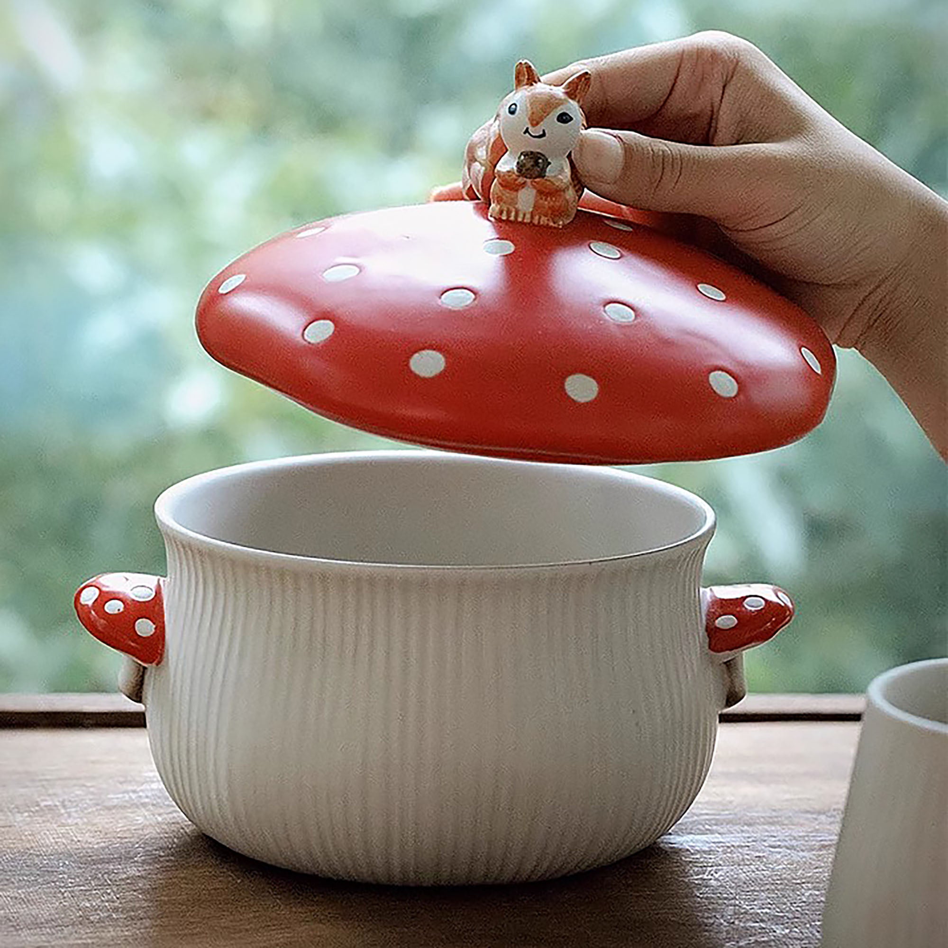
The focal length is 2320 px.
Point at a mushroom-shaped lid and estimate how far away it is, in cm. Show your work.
Position in the image: (519, 338)
Opposite edges: (202, 300), (832, 371)
Size in pixels = √((832 - 202)² + (371 - 300)²) = 634 px
True size ≈ 17.9 cm
Depth = focal length · true size / size in pixels = 2320 · 17.9 / 634 = 65.5 cm
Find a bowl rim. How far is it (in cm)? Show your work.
Position in the image: (426, 569)
Opposite edges: (157, 509), (715, 520)
Size in pixels = √((715 - 157)² + (520 - 509)²) = 558 px
True size ≈ 17.5 cm
Depth = focal length · true size / size in pixels = 2320 · 17.5 / 558 = 72.8 cm
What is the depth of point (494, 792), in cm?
69.3
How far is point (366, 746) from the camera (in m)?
0.688
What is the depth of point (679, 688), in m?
0.722
